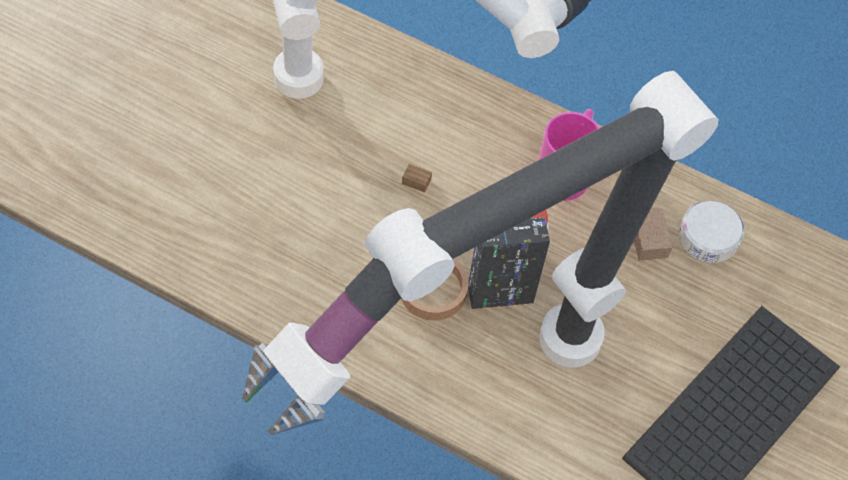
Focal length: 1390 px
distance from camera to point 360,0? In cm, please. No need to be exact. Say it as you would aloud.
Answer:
three hundred thirty-three centimetres
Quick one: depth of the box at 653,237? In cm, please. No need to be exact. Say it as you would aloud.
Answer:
one hundred ninety centimetres
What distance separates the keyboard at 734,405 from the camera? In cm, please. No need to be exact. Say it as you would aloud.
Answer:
one hundred eighty centimetres
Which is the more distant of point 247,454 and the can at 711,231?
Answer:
point 247,454
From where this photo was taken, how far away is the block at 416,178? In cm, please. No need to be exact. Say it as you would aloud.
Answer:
one hundred ninety-four centimetres
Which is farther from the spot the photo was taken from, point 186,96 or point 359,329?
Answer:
point 186,96
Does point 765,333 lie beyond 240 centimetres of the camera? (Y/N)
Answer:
N
